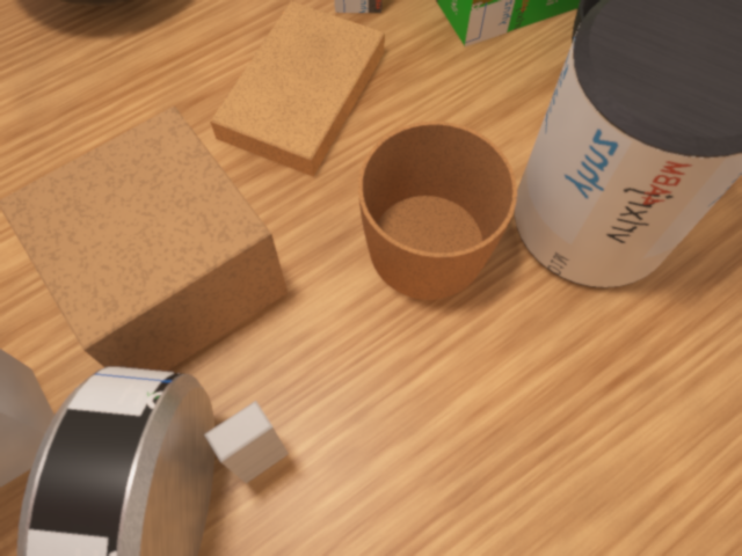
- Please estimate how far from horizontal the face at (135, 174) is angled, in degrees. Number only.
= 0
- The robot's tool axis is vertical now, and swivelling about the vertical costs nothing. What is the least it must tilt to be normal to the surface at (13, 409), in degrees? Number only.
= 90
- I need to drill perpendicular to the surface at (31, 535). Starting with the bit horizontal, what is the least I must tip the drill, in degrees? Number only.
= 66
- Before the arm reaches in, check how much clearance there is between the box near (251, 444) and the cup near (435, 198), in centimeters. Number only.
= 7.7
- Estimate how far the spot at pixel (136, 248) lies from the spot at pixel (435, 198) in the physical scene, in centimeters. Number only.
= 14.1
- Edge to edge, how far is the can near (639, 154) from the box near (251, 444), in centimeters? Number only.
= 13.8
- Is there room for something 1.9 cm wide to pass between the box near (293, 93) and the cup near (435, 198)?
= yes
